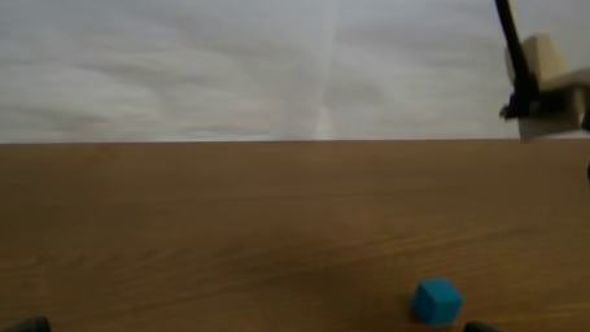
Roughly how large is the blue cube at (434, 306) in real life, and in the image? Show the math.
Actual size ~ 4.4 cm
Edges: (426, 325), (447, 279)
Size in the image = sqrt((447 - 426)**2 + (325 - 279)**2) = 51 px
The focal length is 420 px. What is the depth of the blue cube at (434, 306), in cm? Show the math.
Depth = focal length * actual size / size in the image = 420 * 4.4 / 51 = 36.2 cm
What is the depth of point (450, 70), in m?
0.658
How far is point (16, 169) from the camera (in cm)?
51.8
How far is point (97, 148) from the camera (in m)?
0.588
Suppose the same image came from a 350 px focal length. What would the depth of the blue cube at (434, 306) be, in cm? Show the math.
Depth = focal length * actual size / size in the image = 350 * 4.4 / 51 = 30.2 cm
